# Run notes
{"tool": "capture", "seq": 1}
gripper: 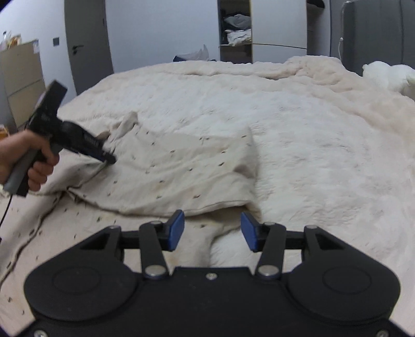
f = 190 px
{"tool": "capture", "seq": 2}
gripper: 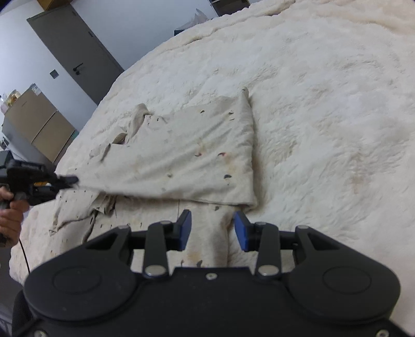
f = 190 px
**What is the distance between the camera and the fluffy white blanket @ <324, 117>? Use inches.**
Roughly 7.5 inches.

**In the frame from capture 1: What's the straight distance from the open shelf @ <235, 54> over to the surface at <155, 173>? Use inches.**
Roughly 77.8 inches.

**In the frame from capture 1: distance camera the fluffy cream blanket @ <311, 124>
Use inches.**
Roughly 16.6 inches.

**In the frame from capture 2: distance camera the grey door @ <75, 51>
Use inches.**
Roughly 66.8 inches.

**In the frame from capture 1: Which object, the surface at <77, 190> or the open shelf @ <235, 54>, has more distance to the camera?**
The open shelf @ <235, 54>.

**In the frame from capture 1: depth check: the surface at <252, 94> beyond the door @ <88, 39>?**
Nope.

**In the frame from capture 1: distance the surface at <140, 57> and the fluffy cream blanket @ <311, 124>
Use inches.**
Roughly 101.4 inches.

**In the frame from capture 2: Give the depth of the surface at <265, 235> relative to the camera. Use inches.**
Roughly 3.3 inches.

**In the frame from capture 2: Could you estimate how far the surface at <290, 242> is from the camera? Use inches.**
Roughly 3.3 inches.

